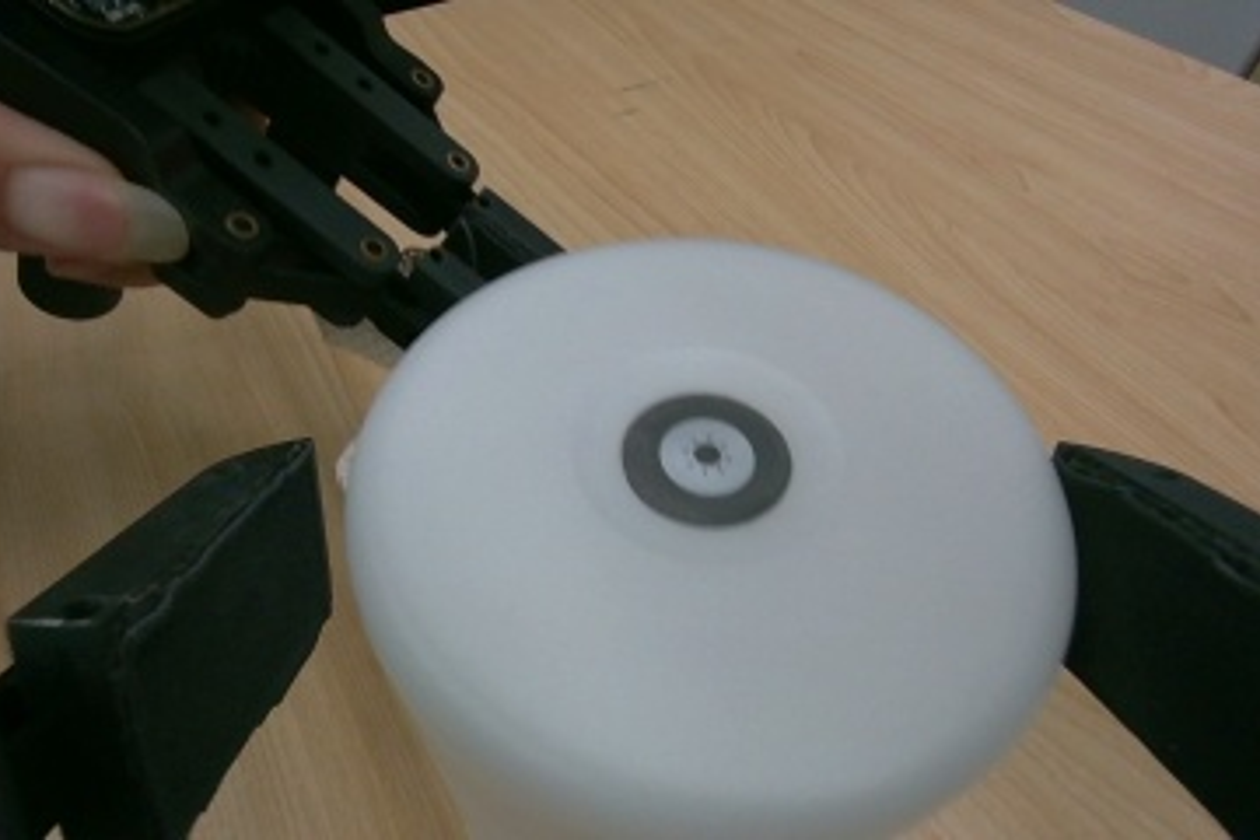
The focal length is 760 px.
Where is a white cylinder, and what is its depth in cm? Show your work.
Position in the image: (708, 533)
Opposite edges: (348, 540), (1069, 540)
Apparent size = 1069 - 348 = 721 px
True size ≈ 7.3 cm
Depth = focal length · true size / apparent size = 760 · 7.3 / 721 = 7.7 cm
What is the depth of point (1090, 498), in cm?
8.0
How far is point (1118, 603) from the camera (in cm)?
7.6
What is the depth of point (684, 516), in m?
0.075
